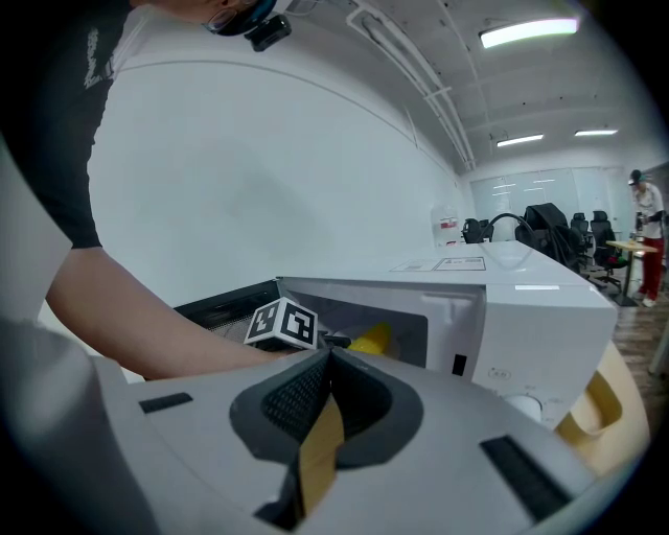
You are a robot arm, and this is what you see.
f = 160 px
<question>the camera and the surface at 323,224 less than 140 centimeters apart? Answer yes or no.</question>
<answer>yes</answer>
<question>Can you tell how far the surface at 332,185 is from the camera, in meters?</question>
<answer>That's 0.713 meters.</answer>
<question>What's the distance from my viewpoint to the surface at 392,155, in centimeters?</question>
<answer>Maybe 107.4 centimeters.</answer>
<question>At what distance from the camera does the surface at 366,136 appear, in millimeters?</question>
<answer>The depth is 881 millimeters.</answer>
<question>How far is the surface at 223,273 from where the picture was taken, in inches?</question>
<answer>Roughly 17.4 inches from the viewpoint.</answer>
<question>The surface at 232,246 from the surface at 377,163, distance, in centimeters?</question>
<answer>It's about 101.7 centimeters.</answer>
